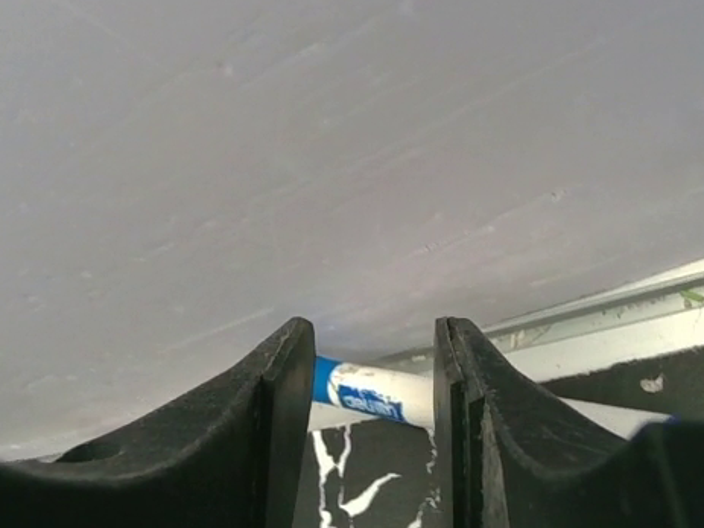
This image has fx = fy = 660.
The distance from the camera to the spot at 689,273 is 17 centimetres.
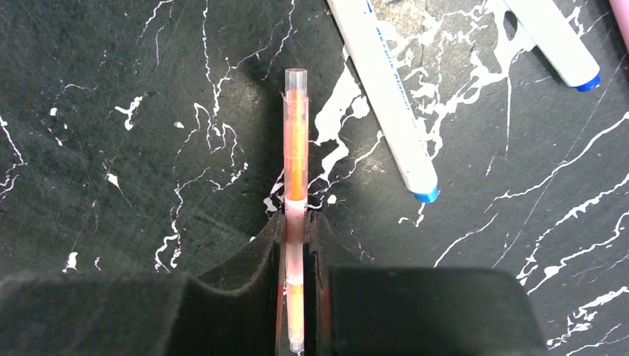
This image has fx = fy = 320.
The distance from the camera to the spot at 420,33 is 11 centimetres.
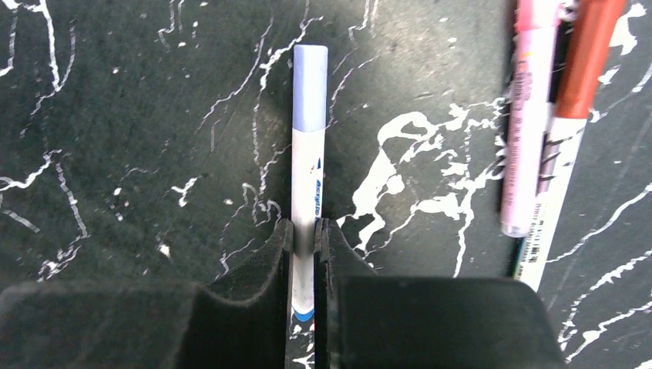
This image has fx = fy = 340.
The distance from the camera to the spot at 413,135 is 13 centimetres.
